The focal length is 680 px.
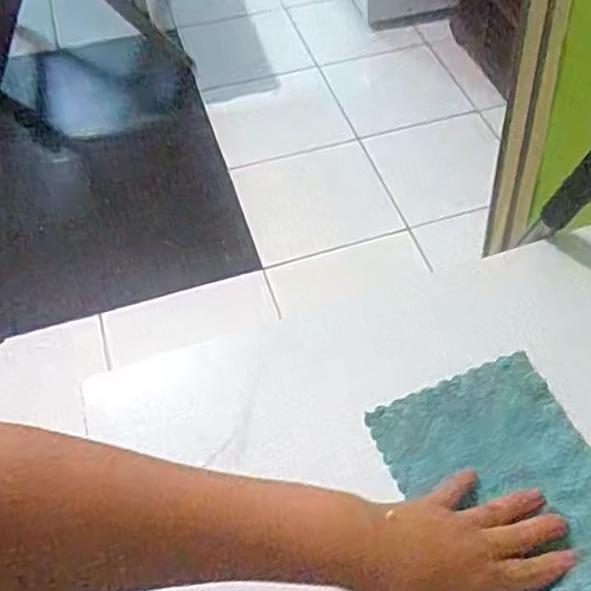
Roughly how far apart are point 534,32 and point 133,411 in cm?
55.7

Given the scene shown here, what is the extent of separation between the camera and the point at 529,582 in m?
0.414

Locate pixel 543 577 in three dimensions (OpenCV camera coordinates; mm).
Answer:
(163, 184, 420)

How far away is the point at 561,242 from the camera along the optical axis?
0.622 m

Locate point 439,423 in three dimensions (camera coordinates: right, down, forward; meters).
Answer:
(0.115, 0.100, 0.519)

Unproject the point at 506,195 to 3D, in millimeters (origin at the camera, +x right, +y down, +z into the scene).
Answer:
(289, -135, 887)

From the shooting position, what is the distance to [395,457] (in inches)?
19.97

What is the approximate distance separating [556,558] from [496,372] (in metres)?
0.156

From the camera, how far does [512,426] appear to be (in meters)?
0.507

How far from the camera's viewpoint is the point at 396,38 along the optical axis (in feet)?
7.527

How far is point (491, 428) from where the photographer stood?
0.509m

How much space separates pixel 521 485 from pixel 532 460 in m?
0.022

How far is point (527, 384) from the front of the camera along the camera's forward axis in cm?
52.6

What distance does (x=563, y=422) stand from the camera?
0.501 meters

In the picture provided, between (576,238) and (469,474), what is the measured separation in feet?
0.872

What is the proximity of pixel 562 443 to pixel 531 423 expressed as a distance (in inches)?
1.09

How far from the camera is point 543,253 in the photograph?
0.625m
